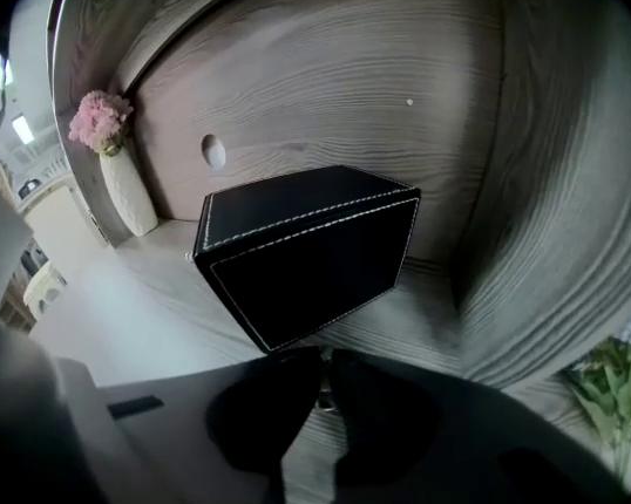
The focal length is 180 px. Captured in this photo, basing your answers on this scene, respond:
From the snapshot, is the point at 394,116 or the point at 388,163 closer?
the point at 394,116

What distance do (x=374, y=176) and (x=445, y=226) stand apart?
86mm

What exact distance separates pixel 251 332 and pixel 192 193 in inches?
11.36

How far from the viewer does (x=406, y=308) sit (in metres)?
0.126

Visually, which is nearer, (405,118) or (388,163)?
(405,118)

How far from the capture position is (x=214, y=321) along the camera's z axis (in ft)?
0.436

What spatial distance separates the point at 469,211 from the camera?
0.396 ft

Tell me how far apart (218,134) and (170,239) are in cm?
19.5

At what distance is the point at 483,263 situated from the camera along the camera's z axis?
0.300ft

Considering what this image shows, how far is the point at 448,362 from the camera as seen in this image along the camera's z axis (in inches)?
3.40

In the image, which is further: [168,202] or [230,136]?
[168,202]

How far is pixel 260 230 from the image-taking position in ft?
0.220

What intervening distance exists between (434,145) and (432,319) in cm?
13.5

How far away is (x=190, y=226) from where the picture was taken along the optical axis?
0.948ft

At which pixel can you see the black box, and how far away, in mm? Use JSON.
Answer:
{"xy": [303, 253], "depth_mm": 78}

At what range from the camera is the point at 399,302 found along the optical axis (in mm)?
131

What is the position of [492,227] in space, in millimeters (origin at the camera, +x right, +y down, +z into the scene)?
(117, -18, 87)

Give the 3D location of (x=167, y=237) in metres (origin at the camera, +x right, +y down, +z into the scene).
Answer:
(-0.268, -0.030, 0.272)
